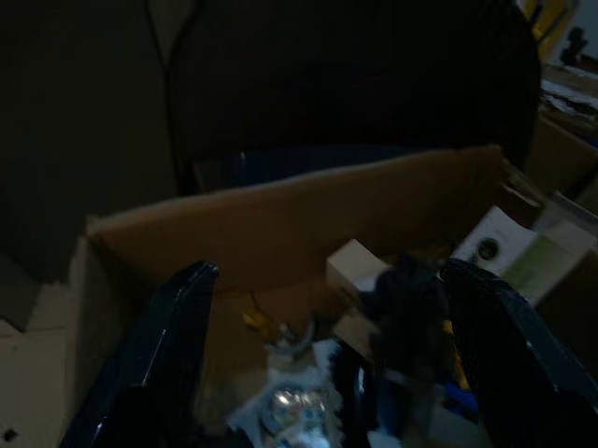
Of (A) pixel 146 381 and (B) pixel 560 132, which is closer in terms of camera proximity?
(A) pixel 146 381

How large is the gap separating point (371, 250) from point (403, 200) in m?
0.09

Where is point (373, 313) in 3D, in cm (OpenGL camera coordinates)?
(7.2, -9.5, -39.3)

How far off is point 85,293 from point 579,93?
112.2cm

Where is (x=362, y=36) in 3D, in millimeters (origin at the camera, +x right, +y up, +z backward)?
(62, 194, -401)

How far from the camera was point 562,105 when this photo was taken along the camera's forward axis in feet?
3.13

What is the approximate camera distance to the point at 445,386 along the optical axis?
0.33m

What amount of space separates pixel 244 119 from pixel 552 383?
411 millimetres

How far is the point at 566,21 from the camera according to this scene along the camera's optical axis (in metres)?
1.15

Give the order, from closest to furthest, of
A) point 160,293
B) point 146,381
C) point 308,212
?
point 146,381 → point 160,293 → point 308,212

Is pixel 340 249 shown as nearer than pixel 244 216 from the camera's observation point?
No

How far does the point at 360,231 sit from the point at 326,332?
0.436 ft

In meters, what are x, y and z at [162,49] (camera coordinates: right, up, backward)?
(-0.229, 0.278, -0.617)

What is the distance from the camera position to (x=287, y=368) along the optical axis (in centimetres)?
43.4

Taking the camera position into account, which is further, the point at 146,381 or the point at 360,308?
the point at 360,308

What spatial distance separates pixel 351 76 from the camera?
0.42 metres

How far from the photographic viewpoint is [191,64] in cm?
40.8

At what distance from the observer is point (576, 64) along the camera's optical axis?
3.393ft

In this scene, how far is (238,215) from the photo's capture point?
0.40 metres

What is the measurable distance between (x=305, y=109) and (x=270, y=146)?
5.8cm

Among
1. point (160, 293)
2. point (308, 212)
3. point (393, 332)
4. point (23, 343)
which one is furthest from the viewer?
point (23, 343)

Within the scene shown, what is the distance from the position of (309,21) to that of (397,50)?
3.88 inches

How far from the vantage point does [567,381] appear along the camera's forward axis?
66 mm
